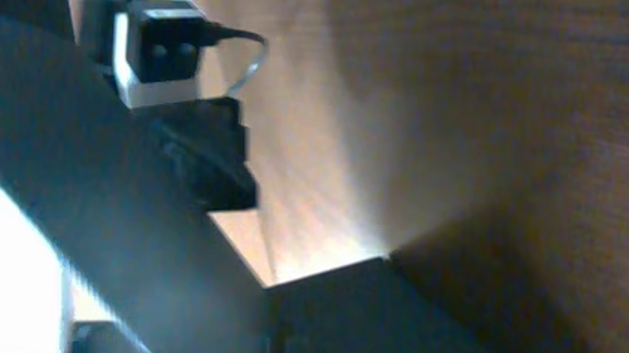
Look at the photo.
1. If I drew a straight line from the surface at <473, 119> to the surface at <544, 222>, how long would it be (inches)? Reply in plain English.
Looks like 1.8 inches.
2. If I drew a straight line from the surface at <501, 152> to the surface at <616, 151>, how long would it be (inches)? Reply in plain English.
Looks like 1.9 inches.
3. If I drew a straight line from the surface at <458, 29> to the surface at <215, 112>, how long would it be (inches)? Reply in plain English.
Looks like 6.9 inches.
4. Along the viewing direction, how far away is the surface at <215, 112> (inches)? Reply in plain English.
That's 12.3 inches.
